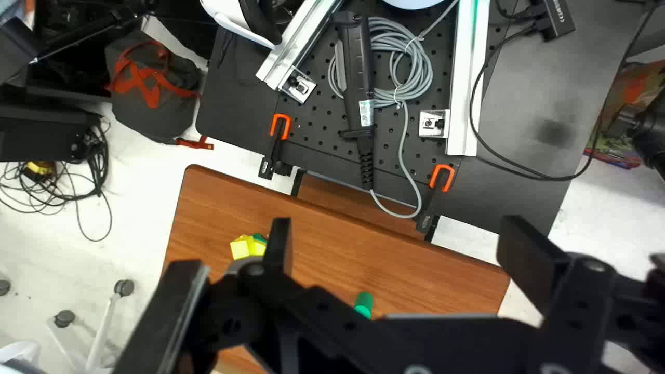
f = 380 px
> For this image, is the yellow blocks at <242, 248> less than 0.32 m away from the camera? True or false?
False.
> Judging from the image, how far is the yellow blocks at <242, 248> from point <22, 310> (m)? Just the number.
2.05
> Between the black perforated bench at <317, 130> and point <583, 185>, what's the distance (m)? Just the number.
1.11
> Which is nearer to us in this shot, the black perforated bench at <317, 130> or point <22, 310>?
black perforated bench at <317, 130>
> In this image, is point <362, 292> over 1.2 m away from the camera? True or false?
False.
> distance from camera to point <345, 86> (m)? Just the number.
0.58
